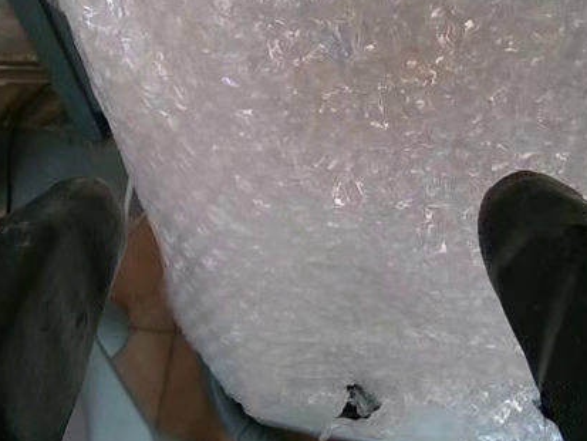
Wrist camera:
Looking at this photo, is the point at <2, 286> or the point at <434, 246> farther from where the picture was taken?
the point at <434, 246>
Find how much deeper the point at <329, 421> is than the point at <201, 131> in this image.
5.5 inches
how much farther is the point at <491, 376> compared to the point at <537, 292>
6.7 inches
If I'm looking through this camera, how far away is the point at <131, 310>?
34.5 inches
In three-dimensional space, how far apart are the point at <131, 310> and the point at <201, 131>?
29.4 inches
